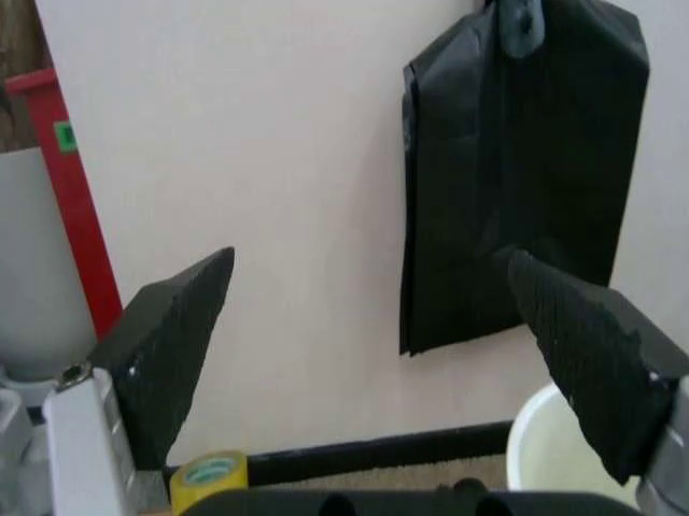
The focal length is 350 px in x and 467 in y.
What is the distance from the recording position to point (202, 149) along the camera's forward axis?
49.6cm

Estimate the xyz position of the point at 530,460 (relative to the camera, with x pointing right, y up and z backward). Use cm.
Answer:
(18.4, -15.1, -34.5)

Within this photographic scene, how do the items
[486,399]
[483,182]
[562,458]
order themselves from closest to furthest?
[562,458] < [483,182] < [486,399]

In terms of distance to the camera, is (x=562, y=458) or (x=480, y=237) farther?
(x=480, y=237)

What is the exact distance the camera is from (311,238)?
1.756 feet

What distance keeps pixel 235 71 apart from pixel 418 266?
314 mm

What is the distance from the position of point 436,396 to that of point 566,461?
10.10 inches

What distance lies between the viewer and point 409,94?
0.415m

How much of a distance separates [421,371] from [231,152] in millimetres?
409

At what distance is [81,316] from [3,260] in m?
0.158

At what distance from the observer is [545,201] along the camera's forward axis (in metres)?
0.484

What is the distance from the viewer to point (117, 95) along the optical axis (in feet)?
1.549

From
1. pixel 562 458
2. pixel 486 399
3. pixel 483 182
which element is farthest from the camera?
pixel 486 399

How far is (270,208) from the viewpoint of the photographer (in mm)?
521

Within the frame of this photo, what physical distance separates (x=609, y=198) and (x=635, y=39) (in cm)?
14.5

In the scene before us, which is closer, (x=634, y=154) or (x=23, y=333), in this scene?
(x=634, y=154)

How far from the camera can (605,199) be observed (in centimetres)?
46.9

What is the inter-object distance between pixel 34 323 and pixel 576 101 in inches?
40.78

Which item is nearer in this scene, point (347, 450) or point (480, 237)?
point (480, 237)

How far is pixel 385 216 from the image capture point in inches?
20.85

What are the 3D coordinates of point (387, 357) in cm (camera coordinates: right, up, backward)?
(7.2, -12.6, -59.6)

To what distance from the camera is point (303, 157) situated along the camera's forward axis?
50.3cm

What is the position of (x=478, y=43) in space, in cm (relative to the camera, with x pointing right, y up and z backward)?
(16.0, 19.3, -41.6)
